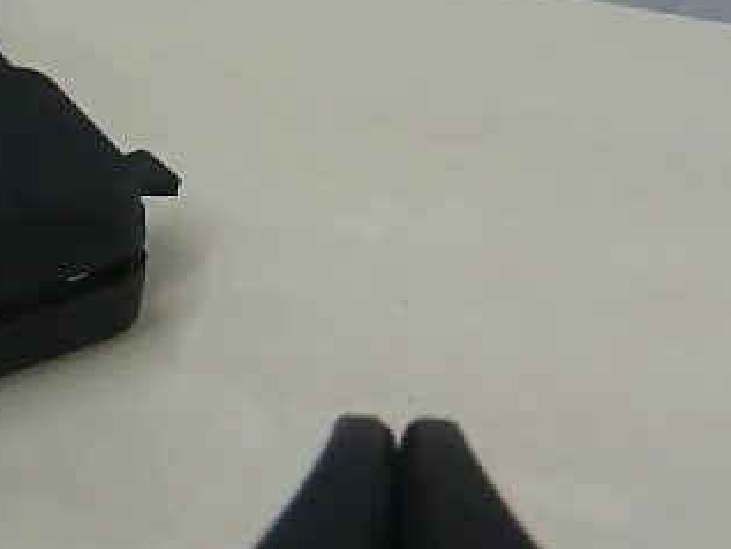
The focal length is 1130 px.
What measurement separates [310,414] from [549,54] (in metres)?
0.292

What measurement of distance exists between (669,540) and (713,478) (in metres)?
0.032

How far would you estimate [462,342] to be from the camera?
0.398m

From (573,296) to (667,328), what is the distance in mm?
36

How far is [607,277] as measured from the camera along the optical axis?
1.432 ft

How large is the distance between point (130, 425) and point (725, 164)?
303mm

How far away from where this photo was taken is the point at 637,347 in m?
0.408

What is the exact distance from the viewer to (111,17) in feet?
1.810

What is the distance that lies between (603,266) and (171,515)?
20.1 cm

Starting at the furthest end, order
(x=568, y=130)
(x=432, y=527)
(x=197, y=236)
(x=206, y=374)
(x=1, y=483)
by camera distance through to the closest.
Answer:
(x=568, y=130)
(x=197, y=236)
(x=206, y=374)
(x=1, y=483)
(x=432, y=527)

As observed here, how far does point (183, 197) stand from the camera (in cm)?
44.3

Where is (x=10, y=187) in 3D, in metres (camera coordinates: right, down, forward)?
(-0.108, -0.026, 0.346)

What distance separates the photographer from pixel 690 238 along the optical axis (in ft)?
1.523

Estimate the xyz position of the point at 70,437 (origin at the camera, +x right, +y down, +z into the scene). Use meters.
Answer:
(-0.088, 0.048, 0.344)

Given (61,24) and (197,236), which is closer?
(197,236)

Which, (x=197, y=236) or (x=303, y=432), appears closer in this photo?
(x=303, y=432)

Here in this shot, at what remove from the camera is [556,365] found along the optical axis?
39.5 cm

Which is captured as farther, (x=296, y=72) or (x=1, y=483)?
(x=296, y=72)

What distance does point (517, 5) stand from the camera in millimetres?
623

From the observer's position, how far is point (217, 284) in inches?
15.95

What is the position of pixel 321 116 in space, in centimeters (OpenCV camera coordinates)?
(-2.0, -7.0, 50.3)

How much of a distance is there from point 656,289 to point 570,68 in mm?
175

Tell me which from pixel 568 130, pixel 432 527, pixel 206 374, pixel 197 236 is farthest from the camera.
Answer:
pixel 568 130
